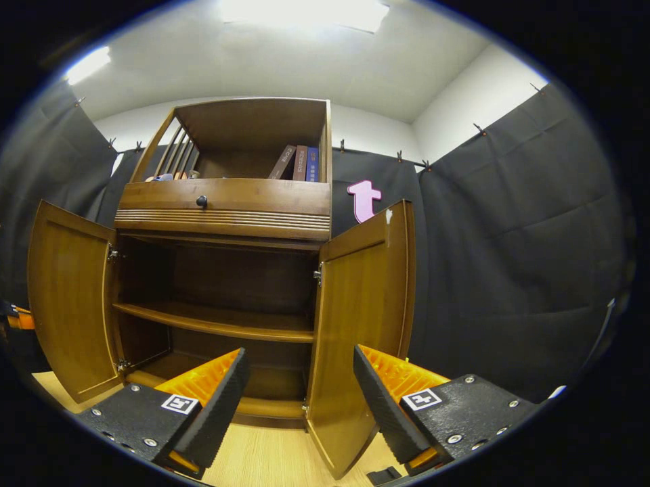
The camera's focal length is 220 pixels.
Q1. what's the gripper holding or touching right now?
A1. nothing, the jaws are empty

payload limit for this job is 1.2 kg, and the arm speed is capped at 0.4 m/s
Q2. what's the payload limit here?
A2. the payload limit is 1.2 kg.

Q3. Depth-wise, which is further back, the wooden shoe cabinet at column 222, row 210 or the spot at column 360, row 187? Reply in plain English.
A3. The spot at column 360, row 187 is farther.

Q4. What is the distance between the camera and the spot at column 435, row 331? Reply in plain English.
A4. Looks like 0.890m.

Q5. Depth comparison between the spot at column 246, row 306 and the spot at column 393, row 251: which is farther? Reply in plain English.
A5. I think the spot at column 246, row 306.

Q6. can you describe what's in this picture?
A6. a fisheye view of a brown wooden cabinet with its two lower doors open and some books on top, with black and orange gripper jaws in front and black curtains around the room.

